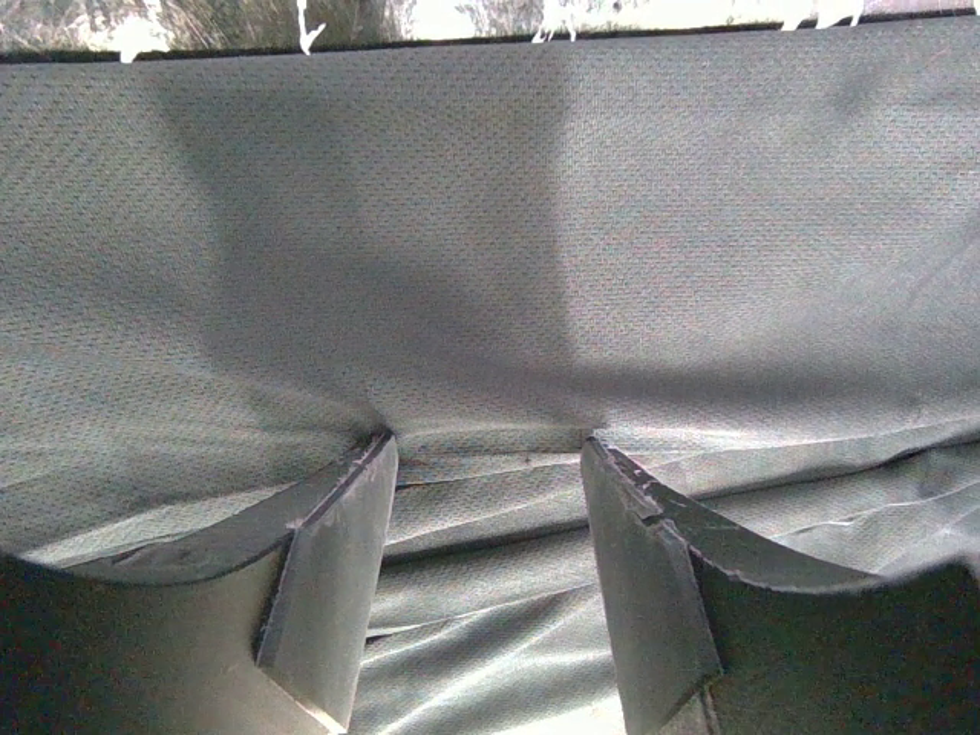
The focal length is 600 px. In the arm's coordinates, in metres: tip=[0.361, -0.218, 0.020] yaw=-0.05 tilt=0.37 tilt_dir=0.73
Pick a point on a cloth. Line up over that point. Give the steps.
Cloth: at (692, 251)
Going straight down, the gripper lands at: (478, 433)
Error right in the picture: about 0.051 m
Error up in the picture: about 0.046 m
Picture right, in the arm's axes = (cos(yaw), sin(yaw)) = (cos(-0.05), sin(-0.05)) = (0.999, -0.050)
Picture up, in the arm's axes = (-sin(yaw), cos(yaw)) = (0.050, 0.999)
Move = error right * picture right + error up * picture up = 0.051 * (0.999, -0.050) + 0.046 * (0.050, 0.999) = (0.053, 0.043) m
Goal = tip + move = (0.361, -0.218) + (0.053, 0.043) = (0.414, -0.175) m
Length of the move = sqrt(0.053^2 + 0.043^2) = 0.068 m
Lined up to begin with (within 0.02 m)? 0.068 >= 0.02, so no
